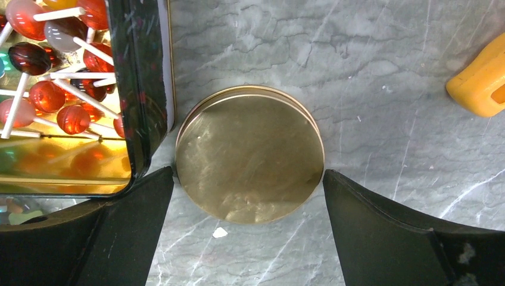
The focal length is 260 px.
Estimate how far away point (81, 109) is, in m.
0.127
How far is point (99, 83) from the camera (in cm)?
12.0
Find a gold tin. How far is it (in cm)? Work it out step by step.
Location: (249, 152)
Edge pixels: (175, 154), (323, 154)
Span in the image = 323 − 175 = 148 px
Real span ≈ 8.1 cm
Depth = focal length × real span ÷ span in the image = 260 × 8.1 ÷ 148 = 14.2 cm
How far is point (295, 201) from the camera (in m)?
0.155
